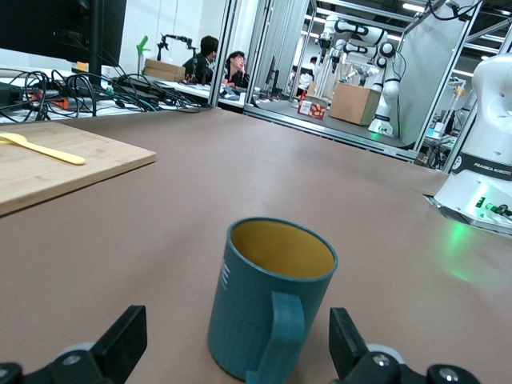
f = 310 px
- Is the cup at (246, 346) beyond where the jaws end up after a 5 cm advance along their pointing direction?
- No.
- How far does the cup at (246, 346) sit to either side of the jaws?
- Right 0.2 cm.
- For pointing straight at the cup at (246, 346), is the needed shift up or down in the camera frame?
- Down.
